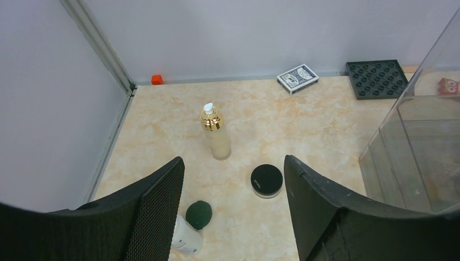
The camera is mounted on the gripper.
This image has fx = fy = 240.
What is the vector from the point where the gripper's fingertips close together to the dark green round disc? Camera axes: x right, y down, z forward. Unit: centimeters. (-6.7, 14.1, 29.9)
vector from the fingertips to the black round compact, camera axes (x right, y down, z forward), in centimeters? (6.3, 7.0, 30.8)
